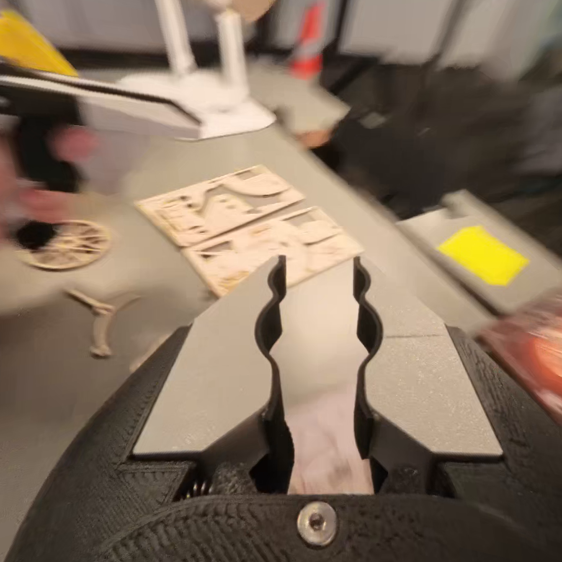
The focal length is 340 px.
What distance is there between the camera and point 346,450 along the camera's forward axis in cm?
19.4

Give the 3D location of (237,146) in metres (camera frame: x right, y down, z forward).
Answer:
(-0.057, -0.192, 0.503)

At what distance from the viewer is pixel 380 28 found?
3179mm

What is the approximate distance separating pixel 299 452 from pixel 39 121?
9.05 inches

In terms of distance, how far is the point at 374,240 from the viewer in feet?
1.28

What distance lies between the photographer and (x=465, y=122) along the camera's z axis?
2614 mm

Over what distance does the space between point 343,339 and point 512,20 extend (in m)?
5.51

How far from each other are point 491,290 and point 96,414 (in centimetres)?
39.2

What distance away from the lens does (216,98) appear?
587mm

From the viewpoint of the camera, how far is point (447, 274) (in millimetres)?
366

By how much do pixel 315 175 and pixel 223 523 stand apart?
467mm

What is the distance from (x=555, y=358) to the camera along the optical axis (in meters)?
0.28

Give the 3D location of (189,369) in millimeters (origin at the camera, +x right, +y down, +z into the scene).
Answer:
(-21, 22, 84)

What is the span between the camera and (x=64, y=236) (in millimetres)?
345

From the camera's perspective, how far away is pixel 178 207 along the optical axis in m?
0.39

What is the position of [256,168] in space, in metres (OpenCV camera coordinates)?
(-0.029, -0.151, 0.468)

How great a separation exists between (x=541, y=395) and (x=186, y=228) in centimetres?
36.2
